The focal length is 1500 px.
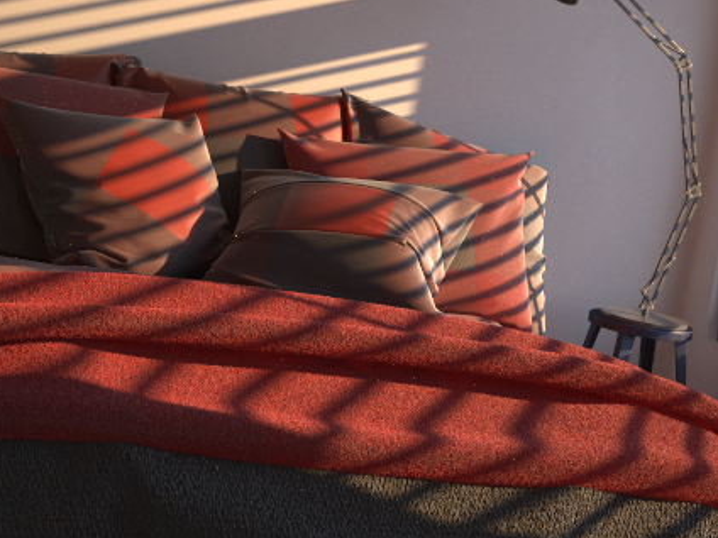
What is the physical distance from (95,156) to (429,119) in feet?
4.41

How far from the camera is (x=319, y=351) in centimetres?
276

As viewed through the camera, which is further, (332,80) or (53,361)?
(332,80)

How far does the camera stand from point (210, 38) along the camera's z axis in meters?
4.61

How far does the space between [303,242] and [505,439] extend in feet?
3.76

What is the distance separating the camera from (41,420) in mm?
2443

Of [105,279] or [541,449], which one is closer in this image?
[541,449]

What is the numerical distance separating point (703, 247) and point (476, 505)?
104 inches

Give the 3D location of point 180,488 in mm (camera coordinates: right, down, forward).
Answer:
(-280, 347, 2444)

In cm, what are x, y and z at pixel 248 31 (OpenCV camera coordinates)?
(-34, -73, 463)

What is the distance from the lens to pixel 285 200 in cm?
388

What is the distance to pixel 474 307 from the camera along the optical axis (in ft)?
13.3

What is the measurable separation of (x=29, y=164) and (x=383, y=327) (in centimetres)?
115

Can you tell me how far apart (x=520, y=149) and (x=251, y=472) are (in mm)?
2581

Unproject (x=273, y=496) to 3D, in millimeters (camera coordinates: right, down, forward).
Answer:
(-137, 373, 2506)

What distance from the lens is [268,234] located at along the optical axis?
12.3 ft

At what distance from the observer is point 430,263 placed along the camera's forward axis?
3.85m

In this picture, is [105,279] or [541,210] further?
[541,210]

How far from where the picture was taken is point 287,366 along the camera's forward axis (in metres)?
2.81

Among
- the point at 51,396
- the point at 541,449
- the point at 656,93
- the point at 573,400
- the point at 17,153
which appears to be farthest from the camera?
the point at 656,93

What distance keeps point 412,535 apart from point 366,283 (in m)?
1.21

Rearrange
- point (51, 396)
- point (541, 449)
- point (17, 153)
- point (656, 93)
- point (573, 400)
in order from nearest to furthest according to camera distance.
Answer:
point (51, 396) → point (541, 449) → point (573, 400) → point (17, 153) → point (656, 93)

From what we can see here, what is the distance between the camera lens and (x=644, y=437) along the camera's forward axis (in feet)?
9.30
